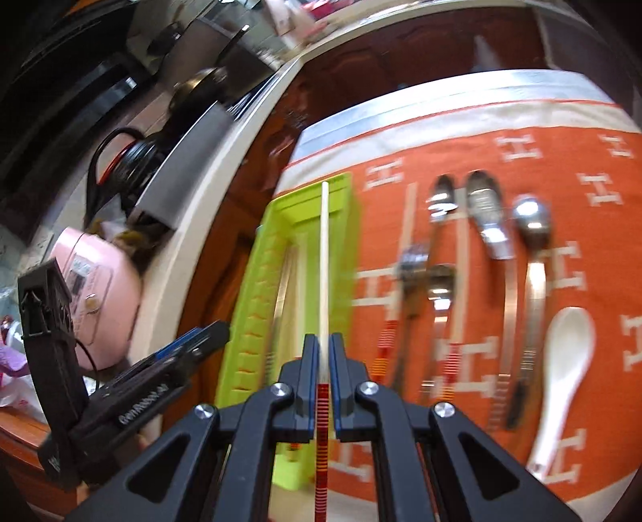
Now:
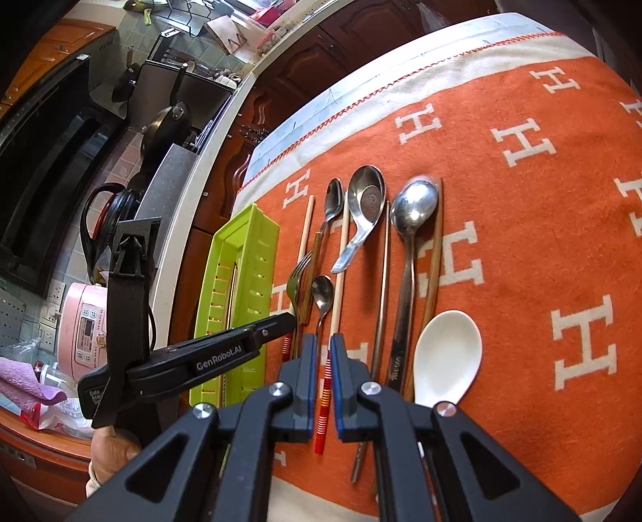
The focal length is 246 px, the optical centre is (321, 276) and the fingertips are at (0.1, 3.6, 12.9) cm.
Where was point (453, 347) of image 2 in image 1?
[571, 340]
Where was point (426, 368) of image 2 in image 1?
[554, 357]
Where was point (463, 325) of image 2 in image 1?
[580, 321]
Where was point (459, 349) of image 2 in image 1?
[575, 342]
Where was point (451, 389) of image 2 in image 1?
[567, 375]
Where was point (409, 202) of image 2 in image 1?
[528, 213]
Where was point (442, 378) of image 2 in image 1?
[563, 366]
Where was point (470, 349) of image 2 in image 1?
[581, 342]
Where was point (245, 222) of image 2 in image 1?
[313, 197]
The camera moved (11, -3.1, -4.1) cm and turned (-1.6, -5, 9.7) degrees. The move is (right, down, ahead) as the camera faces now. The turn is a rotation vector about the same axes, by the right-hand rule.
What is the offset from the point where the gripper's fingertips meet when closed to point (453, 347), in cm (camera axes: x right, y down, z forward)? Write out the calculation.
Match in image 1: (571, 340)
Lens distortion: too large to triangulate
Depth ≈ 12.3 cm
Right of the camera ≈ 7.5 cm
Down from the camera ≈ 4.0 cm
From the fingertips = (right, down, depth) - fingertips = (7.5, 4.0, 12.3) - (0.1, 3.6, 12.9) = (7.4, 0.4, -0.6) cm
Would the fingertips close on that exact spot? no
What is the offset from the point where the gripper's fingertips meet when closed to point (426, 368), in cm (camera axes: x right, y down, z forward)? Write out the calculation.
Match in image 1: (554, 357)
Lens distortion: too large to triangulate
Depth ≈ 12.9 cm
Right of the camera ≈ 6.2 cm
Down from the camera ≈ 5.4 cm
From the fingertips = (right, down, depth) - fingertips = (6.2, 5.4, 12.9) - (0.1, 3.6, 12.9) = (6.1, 1.8, 0.0) cm
Would the fingertips close on that exact spot? no
